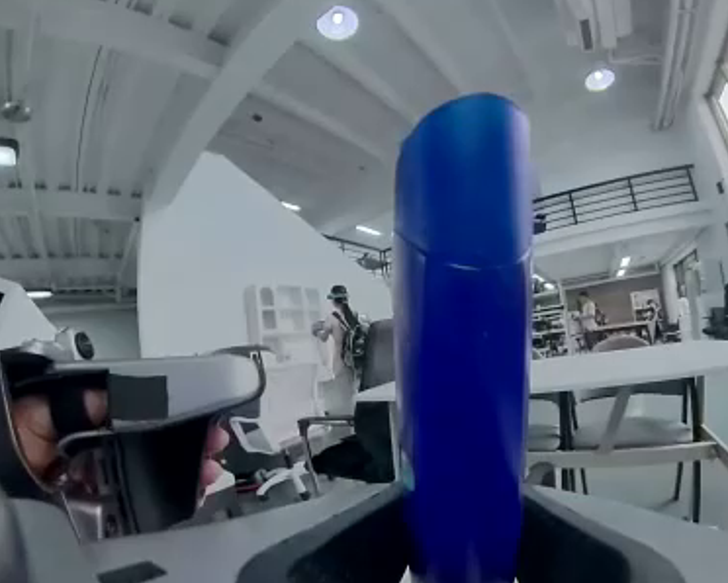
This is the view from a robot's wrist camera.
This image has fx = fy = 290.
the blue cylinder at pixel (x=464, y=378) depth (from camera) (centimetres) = 6
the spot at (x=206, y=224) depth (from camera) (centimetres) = 360
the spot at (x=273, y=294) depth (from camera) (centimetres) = 392
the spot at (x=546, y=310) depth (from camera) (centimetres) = 528
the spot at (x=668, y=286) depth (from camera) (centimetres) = 404
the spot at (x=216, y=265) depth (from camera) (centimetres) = 359
